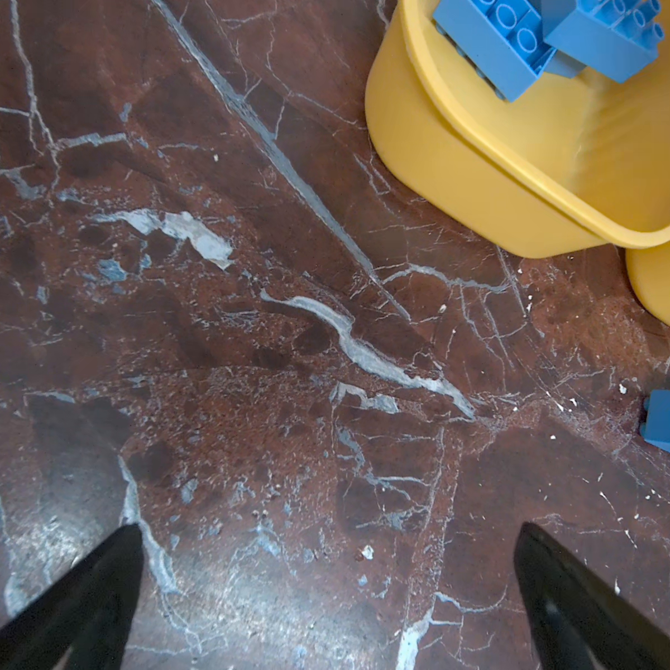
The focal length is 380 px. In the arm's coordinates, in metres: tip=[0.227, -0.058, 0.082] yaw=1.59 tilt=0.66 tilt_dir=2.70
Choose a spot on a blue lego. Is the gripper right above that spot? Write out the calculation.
Blue lego: at (610, 33)
Spot straight below the gripper: (267, 477)
Offset right in the image ≈ 0.167 m
Offset up in the image ≈ 0.207 m
Image right, in the arm's axes = (cos(yaw), sin(yaw)) = (cos(1.59), sin(1.59)) = (-0.019, 1.000)
Image up, in the arm's axes = (-sin(yaw), cos(yaw)) = (-1.000, -0.019)
Move = offset right · image right + offset up · image up = 0.167 · (-0.019, 1.000) + 0.207 · (-1.000, -0.019) = (-0.210, 0.163) m
Goal = tip + move = (0.227, -0.058) + (-0.210, 0.163) = (0.017, 0.105) m
Distance to move = √((-0.210)² + 0.163²) = 0.266 m
Lined up (within 0.02 m)? 0.266 ≥ 0.02, so no
